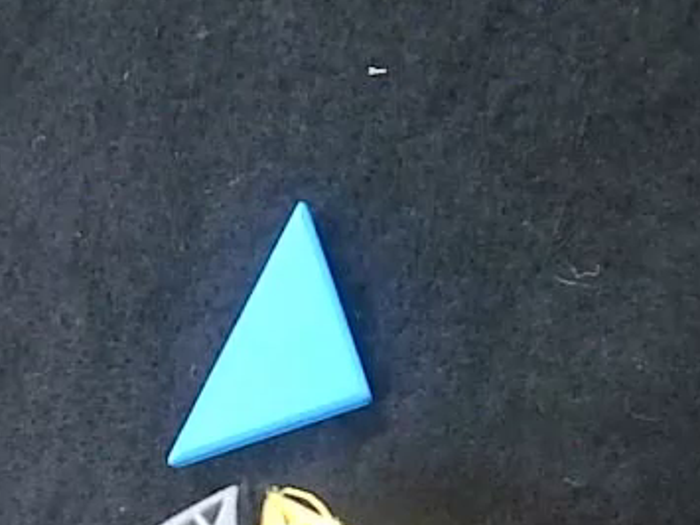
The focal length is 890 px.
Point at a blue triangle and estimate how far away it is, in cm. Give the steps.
Location: (279, 352)
Endpoints: (229, 330), (370, 401)
Size in pixels = √((370 - 229)² + (401 - 330)²) = 158 px
True size ≈ 2.5 cm
Depth = focal length · true size / size in pixels = 890 · 2.5 / 158 = 14.1 cm
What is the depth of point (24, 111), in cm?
16.3
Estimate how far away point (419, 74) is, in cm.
15.1
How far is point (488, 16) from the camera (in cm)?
15.0
